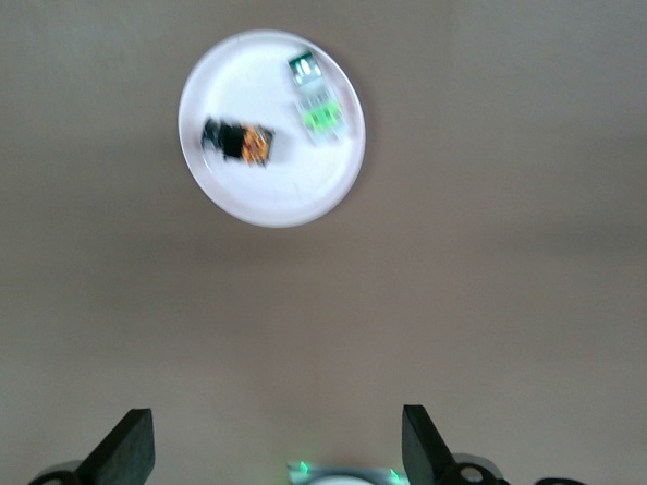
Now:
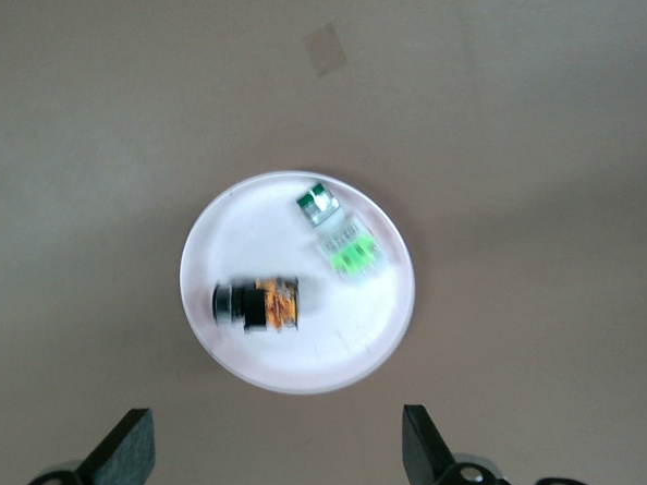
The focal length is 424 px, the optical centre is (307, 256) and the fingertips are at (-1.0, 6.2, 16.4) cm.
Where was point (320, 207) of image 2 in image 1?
[305, 71]
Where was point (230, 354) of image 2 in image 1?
[207, 179]
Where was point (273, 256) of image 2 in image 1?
[260, 107]
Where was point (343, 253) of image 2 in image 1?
[314, 113]
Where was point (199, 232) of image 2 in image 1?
[205, 69]
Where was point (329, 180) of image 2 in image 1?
[318, 51]
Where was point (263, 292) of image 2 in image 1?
[244, 131]
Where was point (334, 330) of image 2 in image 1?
[293, 180]
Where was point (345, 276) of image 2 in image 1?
[312, 133]
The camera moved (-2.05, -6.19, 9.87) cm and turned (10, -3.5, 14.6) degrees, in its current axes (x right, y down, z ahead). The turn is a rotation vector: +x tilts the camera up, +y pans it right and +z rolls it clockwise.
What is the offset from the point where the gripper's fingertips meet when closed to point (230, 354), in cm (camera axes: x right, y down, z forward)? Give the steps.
Same point in image 1: (207, 179)
Lens distortion: small
Without the rotation = (207, 179) rotated by (-10, 3.5, -14.6) degrees = (228, 277)
Shift in y = 277 − 354 = -77 px
Pixels from centre = 277 − 256 = 21 px
Depth = (focal length × move down − pixels from centre × move ahead) / shift = (424 × (-6.19) − 21 × 9.87) / (-77) = (-2624.56 − 207.27) / (-77) = -2831.83 / (-77) = 36.8 cm
Right of the camera = (x − centre x) × depth / focal length = (230 − 307) × 36.8 / 424 = -6.7 cm
Down from the camera = (y − centre y) × depth / focal length = (354 − 256) × 36.8 / 424 = 8.5 cm
From the fingertips = (right, down, depth) − fingertips = (-6.7, 8.5, 36.8) − (-1.0, 6.2, 16.4) = (-5.7, 2.3, 20.4) cm
Between the fingers? no
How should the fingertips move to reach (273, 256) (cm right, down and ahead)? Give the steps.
Same point in image 1: (260, 107)
Lens distortion: small
Without the rotation = (260, 107) rotated by (-10, 3.5, -14.6) degrees = (262, 198)
Shift in y = 198 − 256 = -58 px
Pixels from centre = 198 − 256 = -58 px
Depth = (focal length × move down − pixels from centre × move ahead) / shift = (424 × (-6.19) − (-58) × 9.87) / (-58) = (-2624.56 − (-572.46)) / (-58) = -2052.1 / (-58) = 35.4 cm
Right of the camera = (x − centre x) × depth / focal length = (273 − 307) × 35.4 / 424 = -2.8 cm
Down from the camera = (y − centre y) × depth / focal length = (256 − 256) × 35.4 / 424 = 0.0 cm
From the fingertips = (right, down, depth) − fingertips = (-2.8, 0.0, 35.4) − (-1.0, 6.2, 16.4) = (-1.8, -6.2, 19.0) cm
Between the fingers? no
